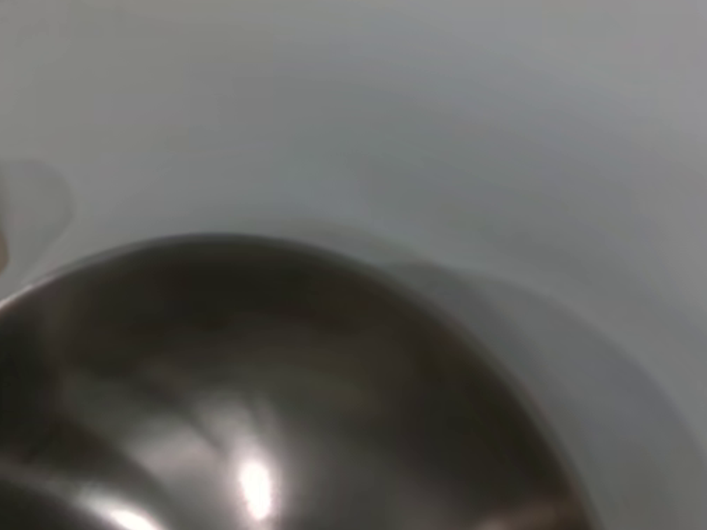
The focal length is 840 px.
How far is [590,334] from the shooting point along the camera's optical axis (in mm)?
285

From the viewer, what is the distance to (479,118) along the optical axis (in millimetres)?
313

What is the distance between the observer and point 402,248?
0.31 metres

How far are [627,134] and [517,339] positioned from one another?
0.08 metres

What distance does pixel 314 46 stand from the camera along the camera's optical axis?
1.111ft

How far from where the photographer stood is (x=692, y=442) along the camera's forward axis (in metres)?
0.27

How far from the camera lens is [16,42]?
381mm

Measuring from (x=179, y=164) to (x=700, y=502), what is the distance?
8.95 inches

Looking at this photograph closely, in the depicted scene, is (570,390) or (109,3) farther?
(109,3)

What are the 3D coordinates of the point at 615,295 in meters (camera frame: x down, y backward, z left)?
(0.010, -0.286, -0.089)

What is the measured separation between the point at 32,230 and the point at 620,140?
9.25 inches

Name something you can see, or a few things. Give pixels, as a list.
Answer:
- bowl (258, 438)

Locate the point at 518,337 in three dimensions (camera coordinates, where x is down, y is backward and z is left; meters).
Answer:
(0.025, -0.291, -0.057)

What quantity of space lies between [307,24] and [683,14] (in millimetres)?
141

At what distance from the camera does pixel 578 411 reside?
0.920 feet

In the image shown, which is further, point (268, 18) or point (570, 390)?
point (268, 18)

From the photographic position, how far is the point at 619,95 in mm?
300
